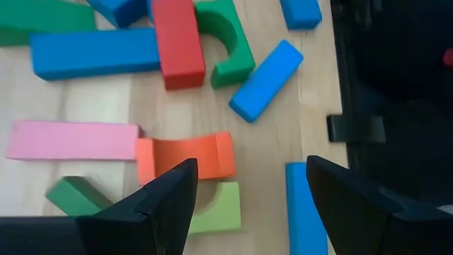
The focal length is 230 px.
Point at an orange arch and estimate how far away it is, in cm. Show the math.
Location: (161, 153)
Opposite edges: (137, 162), (233, 153)
Apparent size = √((233 − 137)² + (162 − 153)²) = 96 px
Actual size ≈ 6.0 cm
Distance from the camera = focal length × actual size ÷ apparent size = 230 × 6.0 ÷ 96 = 14.4 cm
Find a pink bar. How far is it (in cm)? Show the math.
Location: (44, 140)
Opposite edges: (72, 159), (74, 123)
Apparent size = √((74 − 72)² + (159 − 123)²) = 36 px
Actual size ≈ 2.3 cm
Distance from the camera = focal length × actual size ÷ apparent size = 230 × 2.3 ÷ 36 = 14.7 cm
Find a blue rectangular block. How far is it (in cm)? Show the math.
Location: (302, 14)
Opposite edges: (283, 14), (321, 14)
Apparent size = 321 − 283 = 38 px
Actual size ≈ 3.4 cm
Distance from the camera = focal length × actual size ÷ apparent size = 230 × 3.4 ÷ 38 = 20.6 cm
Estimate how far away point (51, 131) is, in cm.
14.3
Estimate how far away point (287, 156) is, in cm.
18.9
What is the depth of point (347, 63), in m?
0.220
